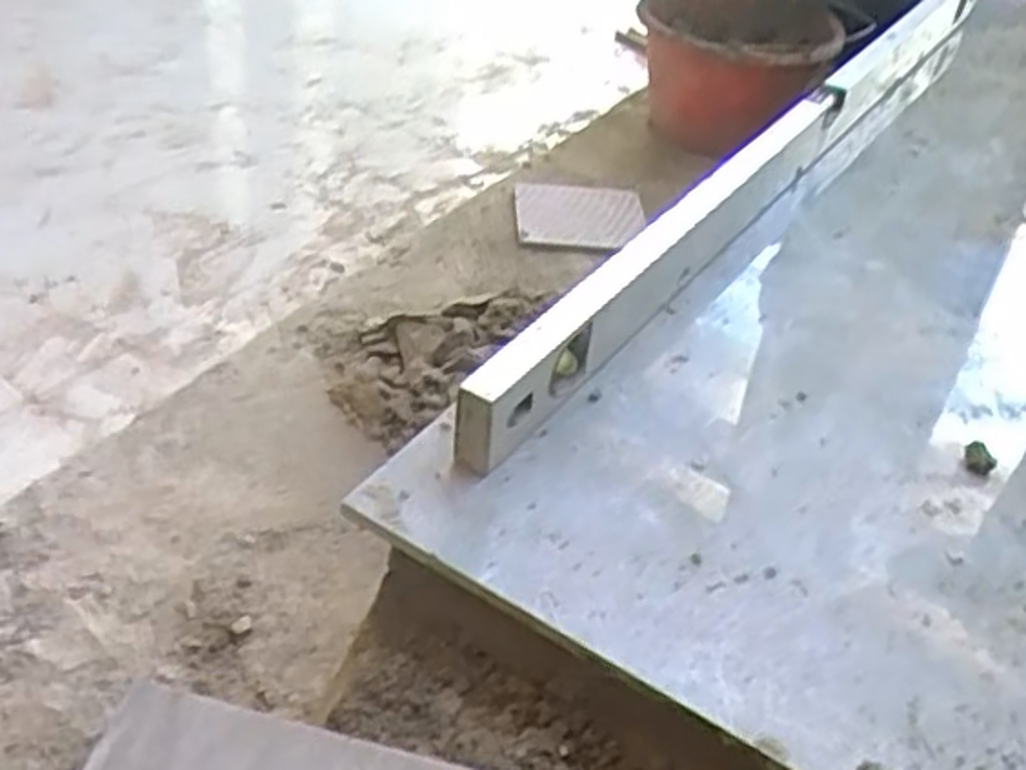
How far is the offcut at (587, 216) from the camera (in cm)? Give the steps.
Edge pixels: (514, 213), (645, 222)
Physical span: about 14.7 cm
Span in pixels = sqrt((645 - 514)^2 + (222 - 213)^2) = 131 px
Focal length: about 1020 px
Depth = focal length * physical span / span in pixels = 1020 * 14.7 / 131 = 114.5 cm
